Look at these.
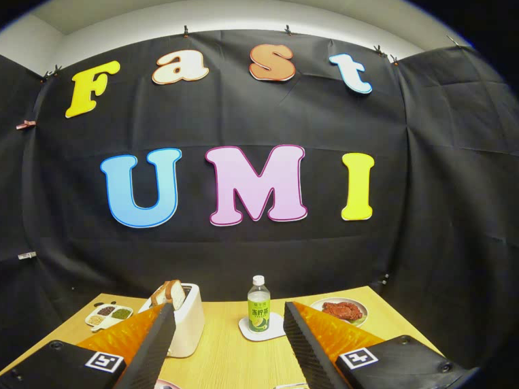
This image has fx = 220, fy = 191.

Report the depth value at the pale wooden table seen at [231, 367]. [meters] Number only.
0.373
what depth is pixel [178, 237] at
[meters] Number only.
0.779
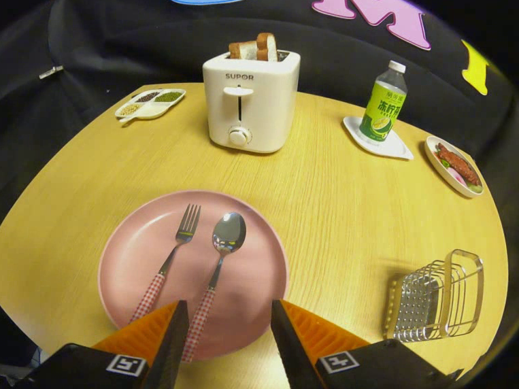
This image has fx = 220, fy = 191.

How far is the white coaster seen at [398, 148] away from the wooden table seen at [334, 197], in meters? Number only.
0.248
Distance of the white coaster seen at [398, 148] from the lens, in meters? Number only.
0.398
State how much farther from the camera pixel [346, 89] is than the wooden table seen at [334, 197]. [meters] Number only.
0.268
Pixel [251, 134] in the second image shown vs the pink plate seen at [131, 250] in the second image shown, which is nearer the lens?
pink plate seen at [131, 250] in the second image shown
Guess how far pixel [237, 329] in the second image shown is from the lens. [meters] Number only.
0.172
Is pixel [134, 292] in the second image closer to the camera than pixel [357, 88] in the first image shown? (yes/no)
Yes
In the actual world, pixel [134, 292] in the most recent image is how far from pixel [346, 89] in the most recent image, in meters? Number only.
0.739
